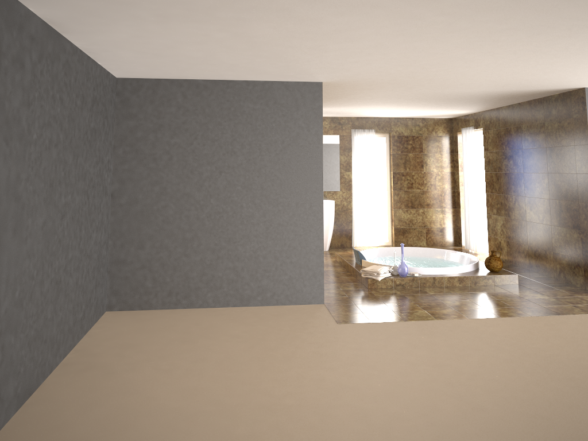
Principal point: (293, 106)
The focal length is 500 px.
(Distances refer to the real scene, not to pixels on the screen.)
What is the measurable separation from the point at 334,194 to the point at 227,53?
572 cm

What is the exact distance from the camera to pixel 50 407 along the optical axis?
10.2ft

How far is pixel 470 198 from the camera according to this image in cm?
906

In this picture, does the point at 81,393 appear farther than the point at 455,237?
No

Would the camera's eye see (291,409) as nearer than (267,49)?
Yes

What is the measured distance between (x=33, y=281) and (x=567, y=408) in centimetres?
352

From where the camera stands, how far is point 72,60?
4.01m

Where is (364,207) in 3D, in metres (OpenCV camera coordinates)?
(1.35, 1.95, 9.54)

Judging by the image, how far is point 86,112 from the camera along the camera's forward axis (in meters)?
4.42

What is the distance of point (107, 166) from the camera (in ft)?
17.1

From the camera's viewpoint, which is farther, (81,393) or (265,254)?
(265,254)

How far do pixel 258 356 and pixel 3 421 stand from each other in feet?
5.87

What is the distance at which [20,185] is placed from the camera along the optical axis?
3076 millimetres

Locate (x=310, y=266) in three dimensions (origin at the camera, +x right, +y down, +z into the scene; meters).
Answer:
(0.19, 1.79, 5.54)

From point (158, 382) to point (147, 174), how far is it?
2.38m

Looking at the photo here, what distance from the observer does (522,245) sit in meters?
7.50

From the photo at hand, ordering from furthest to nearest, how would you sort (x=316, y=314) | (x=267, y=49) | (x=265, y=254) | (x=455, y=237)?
(x=455, y=237), (x=265, y=254), (x=316, y=314), (x=267, y=49)

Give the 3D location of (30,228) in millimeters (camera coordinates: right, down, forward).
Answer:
(-1715, 792, 3226)

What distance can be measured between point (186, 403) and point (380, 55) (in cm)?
306

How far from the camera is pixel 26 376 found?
3196 millimetres

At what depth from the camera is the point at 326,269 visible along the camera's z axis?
7432 millimetres

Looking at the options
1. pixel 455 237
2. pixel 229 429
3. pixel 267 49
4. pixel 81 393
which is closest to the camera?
pixel 229 429

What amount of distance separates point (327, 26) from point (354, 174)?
636cm
